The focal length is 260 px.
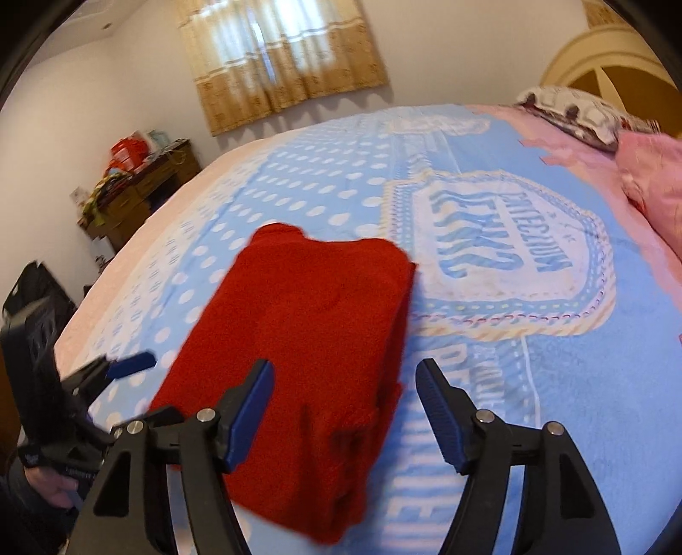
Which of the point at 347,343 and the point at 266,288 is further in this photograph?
the point at 266,288

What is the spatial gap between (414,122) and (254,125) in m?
1.696

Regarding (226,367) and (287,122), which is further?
(287,122)

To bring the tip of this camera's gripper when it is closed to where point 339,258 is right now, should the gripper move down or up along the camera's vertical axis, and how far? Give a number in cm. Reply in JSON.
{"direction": "up", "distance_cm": 7.1}

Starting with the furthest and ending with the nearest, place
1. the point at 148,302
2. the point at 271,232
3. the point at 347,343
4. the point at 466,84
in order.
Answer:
the point at 466,84 → the point at 148,302 → the point at 271,232 → the point at 347,343

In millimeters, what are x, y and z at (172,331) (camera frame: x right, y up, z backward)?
(-232, -49, -303)

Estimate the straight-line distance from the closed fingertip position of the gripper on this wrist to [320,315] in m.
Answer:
0.070

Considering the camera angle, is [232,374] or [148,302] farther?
[148,302]

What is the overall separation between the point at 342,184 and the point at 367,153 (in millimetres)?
161

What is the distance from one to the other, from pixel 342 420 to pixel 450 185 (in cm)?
36.8

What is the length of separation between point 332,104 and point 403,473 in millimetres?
2141

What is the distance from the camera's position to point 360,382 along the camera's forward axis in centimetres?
14.9

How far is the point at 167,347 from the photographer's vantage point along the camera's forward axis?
0.932 ft

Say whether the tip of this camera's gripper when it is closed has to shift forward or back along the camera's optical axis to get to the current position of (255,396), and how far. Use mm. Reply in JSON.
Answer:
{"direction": "back", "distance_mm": 39}

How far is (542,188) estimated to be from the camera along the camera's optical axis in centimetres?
30.1

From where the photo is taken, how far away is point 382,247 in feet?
0.794

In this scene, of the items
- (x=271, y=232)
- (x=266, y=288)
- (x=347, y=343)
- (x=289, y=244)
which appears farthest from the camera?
(x=271, y=232)

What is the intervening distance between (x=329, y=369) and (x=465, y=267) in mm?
173

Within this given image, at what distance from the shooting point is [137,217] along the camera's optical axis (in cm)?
143.3

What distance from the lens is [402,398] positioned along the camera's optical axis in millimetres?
175

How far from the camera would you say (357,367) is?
0.156 meters

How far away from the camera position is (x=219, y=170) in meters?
0.902

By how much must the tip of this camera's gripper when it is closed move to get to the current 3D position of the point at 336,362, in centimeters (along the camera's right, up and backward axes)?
(-0.5, -0.5, -3.2)

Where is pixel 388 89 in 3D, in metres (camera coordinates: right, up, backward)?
(0.327, 1.495, -1.450)

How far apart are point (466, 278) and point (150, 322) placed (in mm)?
435

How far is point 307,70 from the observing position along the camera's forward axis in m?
1.365

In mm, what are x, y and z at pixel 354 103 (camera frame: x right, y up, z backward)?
(87, 1433, -1581)
